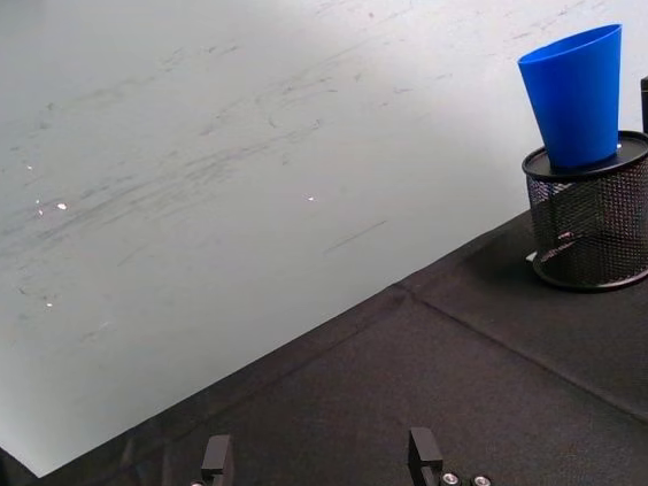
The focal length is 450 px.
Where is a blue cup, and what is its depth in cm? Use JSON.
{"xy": [570, 75], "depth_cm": 29.6}
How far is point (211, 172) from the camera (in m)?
0.646
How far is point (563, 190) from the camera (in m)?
0.335
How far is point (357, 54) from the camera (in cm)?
65.7
